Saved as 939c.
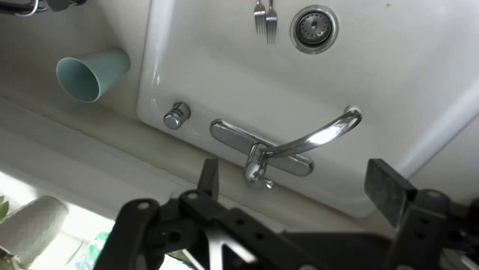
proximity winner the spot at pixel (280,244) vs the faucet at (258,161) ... The spot at pixel (280,244).
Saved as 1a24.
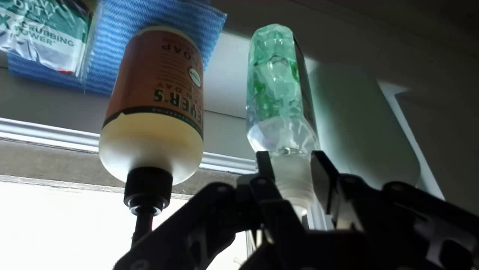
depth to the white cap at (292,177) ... 16.3 centimeters.
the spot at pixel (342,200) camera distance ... 11.7 centimeters.
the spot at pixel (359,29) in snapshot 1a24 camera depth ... 35.1 centimeters.
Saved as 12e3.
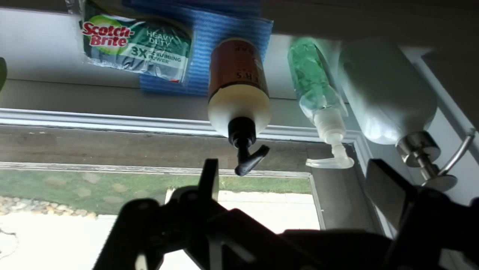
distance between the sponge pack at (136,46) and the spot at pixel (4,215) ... 32.7 centimeters.
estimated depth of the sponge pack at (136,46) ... 32.0 centimeters.
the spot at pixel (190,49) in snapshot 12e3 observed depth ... 32.5 centimeters.
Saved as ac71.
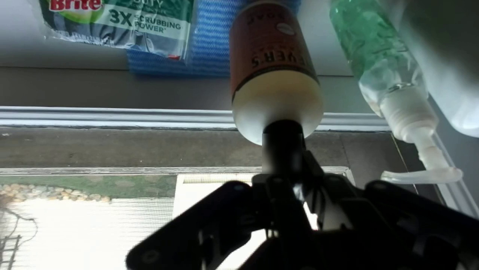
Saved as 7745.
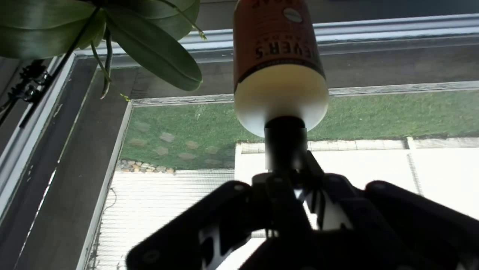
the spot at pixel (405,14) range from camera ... 32.3 centimeters.
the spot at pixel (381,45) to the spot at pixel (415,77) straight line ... 11.5 centimeters.
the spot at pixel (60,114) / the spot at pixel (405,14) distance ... 45.4 centimeters.
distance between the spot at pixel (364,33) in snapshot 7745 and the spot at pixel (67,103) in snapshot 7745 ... 39.9 centimeters.
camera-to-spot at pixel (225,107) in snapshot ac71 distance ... 28.6 centimeters.
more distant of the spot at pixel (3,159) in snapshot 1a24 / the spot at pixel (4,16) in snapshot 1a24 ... The spot at pixel (3,159) in snapshot 1a24.
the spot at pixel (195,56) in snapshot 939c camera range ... 56.6 centimeters.
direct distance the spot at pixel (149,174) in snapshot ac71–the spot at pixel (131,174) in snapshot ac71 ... 2.4 centimeters.
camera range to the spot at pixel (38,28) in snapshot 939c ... 60.6 centimeters.
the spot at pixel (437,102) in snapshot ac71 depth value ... 22.5 centimeters.
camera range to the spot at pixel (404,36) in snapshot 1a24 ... 40.2 centimeters.
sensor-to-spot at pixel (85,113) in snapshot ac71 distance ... 27.5 centimeters.
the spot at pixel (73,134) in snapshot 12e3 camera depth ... 42.5 centimeters.
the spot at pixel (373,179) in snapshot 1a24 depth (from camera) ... 19.9 centimeters.
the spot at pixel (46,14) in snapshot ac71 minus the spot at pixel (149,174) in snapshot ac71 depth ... -15.5 centimeters.
